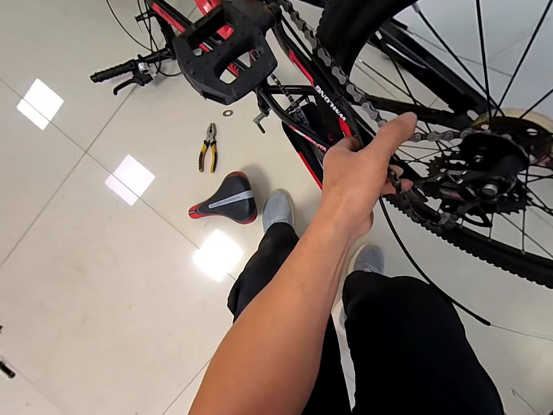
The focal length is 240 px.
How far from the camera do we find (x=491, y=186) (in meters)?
0.18

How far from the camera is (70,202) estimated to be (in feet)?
2.87

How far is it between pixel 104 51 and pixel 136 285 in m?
1.02

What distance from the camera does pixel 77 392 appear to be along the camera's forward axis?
2.991 feet

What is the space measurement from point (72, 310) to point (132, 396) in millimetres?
406

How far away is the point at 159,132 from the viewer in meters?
0.81

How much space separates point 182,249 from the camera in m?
0.86

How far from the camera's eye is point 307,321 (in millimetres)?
215

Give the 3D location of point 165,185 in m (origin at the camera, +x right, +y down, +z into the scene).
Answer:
(-0.377, -0.074, 0.805)

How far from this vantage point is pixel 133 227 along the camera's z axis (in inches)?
34.11

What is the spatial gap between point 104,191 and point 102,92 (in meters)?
0.53

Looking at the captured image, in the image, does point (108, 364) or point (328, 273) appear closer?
point (328, 273)

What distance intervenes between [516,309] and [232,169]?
1054mm

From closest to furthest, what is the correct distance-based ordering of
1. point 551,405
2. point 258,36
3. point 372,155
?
point 372,155 < point 258,36 < point 551,405

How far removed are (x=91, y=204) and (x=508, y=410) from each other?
1.59 m

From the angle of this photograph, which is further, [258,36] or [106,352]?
[106,352]

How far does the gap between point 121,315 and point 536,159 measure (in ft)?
3.81

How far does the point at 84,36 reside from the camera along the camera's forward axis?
98.3 centimetres

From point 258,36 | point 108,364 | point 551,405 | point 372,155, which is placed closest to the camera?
point 372,155

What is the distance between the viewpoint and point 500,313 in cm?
79.0

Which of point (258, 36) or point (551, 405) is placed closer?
point (258, 36)

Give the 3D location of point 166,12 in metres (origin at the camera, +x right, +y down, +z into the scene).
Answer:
(-0.295, -0.523, 0.635)

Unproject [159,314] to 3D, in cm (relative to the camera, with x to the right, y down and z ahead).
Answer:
(-44.3, 40.6, 89.5)
